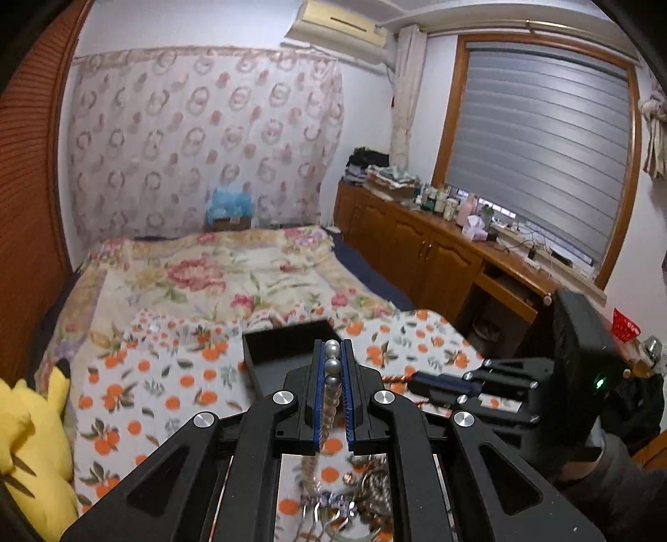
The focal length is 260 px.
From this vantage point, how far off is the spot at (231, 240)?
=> 129.4 centimeters.
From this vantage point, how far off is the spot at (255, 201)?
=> 198.9 centimeters.
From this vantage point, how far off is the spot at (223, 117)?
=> 149.9 centimeters.
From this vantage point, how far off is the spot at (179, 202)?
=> 166.5 centimeters.
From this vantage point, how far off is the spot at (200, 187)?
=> 170.7 centimeters.
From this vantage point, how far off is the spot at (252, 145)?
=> 174.1 centimeters.
